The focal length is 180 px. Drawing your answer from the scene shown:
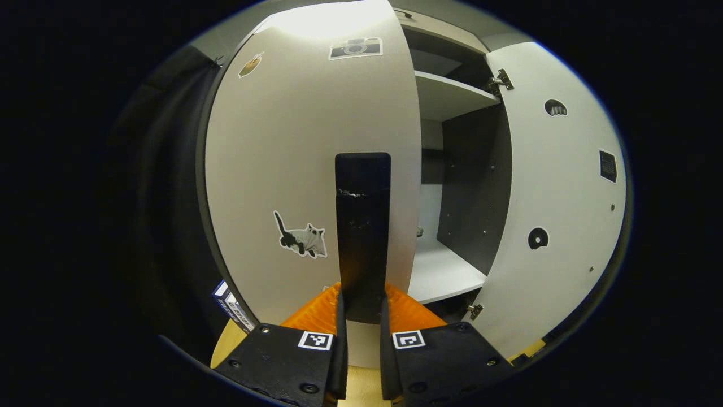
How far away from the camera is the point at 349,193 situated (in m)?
0.091

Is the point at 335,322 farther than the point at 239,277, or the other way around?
the point at 239,277

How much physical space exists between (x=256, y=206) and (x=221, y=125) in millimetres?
88

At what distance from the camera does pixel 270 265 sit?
0.138 m

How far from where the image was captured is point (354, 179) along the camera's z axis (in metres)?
0.089

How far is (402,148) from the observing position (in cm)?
11.9

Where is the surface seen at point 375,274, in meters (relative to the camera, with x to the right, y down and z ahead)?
(0.009, 0.047, 0.102)

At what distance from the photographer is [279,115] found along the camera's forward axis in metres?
0.109

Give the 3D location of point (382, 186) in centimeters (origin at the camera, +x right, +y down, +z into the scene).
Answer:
(1.0, -1.1, 8.9)

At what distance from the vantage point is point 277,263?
0.455 ft

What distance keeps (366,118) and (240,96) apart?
4.45 inches

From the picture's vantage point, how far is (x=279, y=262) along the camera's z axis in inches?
5.47

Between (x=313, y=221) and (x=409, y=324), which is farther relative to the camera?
(x=313, y=221)

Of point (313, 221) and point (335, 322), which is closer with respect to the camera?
point (335, 322)

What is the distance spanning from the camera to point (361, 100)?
11.1 cm

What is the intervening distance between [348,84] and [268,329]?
7.13 inches

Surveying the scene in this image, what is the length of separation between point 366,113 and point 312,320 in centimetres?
15.3

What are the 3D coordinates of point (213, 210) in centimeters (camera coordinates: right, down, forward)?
(-13.0, 0.4, 12.0)

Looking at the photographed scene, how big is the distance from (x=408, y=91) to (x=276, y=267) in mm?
198

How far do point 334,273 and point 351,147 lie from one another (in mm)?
117

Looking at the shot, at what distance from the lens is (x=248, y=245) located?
13.2 cm
